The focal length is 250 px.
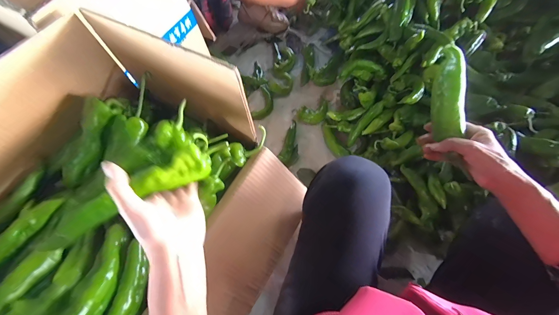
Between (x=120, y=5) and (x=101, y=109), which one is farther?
(x=120, y=5)

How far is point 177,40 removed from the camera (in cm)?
66.8

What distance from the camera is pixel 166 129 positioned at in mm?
372

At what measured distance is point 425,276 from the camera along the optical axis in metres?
0.68

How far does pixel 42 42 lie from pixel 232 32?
852 millimetres

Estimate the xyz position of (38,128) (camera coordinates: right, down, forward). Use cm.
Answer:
(-42.3, -5.0, 44.2)

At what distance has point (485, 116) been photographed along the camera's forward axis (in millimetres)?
666

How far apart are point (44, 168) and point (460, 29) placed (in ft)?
3.54

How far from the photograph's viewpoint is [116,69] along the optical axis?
1.649ft

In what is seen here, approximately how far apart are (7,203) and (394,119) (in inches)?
35.71

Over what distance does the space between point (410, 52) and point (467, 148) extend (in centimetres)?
50.6

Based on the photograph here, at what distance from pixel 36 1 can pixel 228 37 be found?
25.24 inches

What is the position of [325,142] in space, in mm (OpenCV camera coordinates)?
(164, -53, 888)

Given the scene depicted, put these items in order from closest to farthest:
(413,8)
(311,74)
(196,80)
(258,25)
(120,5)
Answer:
(196,80)
(120,5)
(413,8)
(311,74)
(258,25)

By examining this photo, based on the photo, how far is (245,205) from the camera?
17.14 inches

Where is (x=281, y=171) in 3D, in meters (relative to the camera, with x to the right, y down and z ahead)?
(0.004, 0.027, 0.476)

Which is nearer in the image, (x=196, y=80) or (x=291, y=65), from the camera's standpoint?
(x=196, y=80)

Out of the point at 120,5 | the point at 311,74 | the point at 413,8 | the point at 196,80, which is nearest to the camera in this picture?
the point at 196,80

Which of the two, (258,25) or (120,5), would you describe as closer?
(120,5)

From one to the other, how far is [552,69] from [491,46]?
0.16 metres

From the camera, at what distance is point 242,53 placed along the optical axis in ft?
3.53

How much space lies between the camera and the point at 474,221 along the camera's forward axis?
43.6 centimetres

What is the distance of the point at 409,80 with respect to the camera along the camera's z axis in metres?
0.78
